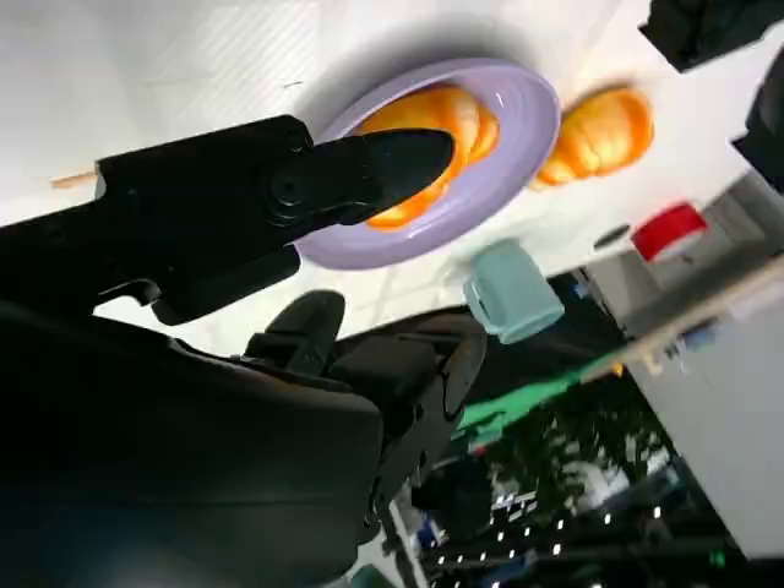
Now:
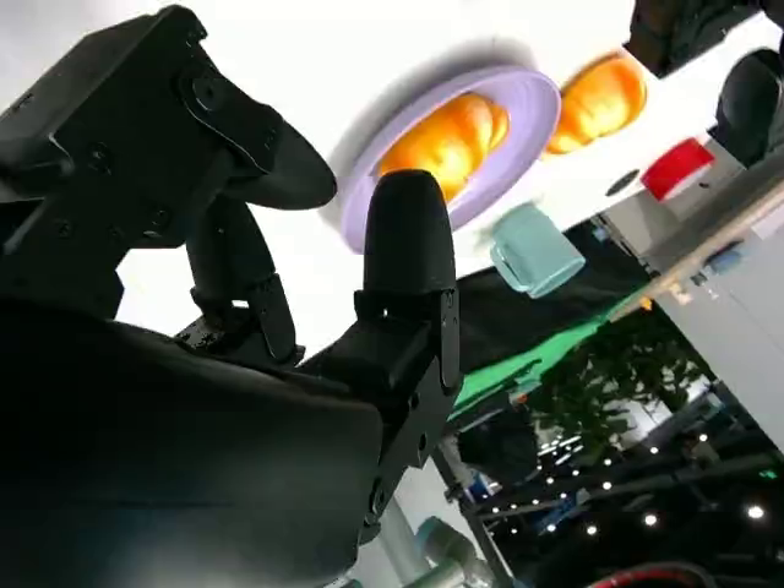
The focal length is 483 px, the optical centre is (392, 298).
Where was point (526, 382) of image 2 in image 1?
[486, 433]
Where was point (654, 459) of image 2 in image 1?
[607, 529]
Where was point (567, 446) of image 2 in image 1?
[522, 503]
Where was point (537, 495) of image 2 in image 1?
[486, 550]
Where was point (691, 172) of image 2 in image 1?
[682, 236]
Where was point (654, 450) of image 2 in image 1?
[608, 519]
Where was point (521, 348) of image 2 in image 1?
[487, 396]
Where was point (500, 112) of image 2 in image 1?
[490, 116]
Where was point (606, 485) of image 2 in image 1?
[556, 549]
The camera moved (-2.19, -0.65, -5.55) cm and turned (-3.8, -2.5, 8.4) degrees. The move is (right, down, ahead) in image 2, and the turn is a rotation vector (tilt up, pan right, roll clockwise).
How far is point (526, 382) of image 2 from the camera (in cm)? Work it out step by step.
In image 1: (486, 433)
Lens distortion: small
Corrected for the turn = (486, 433) rotated by (3.8, 2.5, -8.4) degrees = (523, 384)
Shift in x = 523 - 526 = -3 px, too small to triangulate
Depth by eye ≈ 151.0 cm
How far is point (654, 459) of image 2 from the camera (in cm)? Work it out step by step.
In image 1: (607, 529)
Lens distortion: small
Corrected for the turn = (607, 529) rotated by (3.8, 2.5, -8.4) degrees = (656, 461)
Shift in x = 656 - 654 = 2 px, too small to triangulate
Depth by eye ≈ 434.1 cm
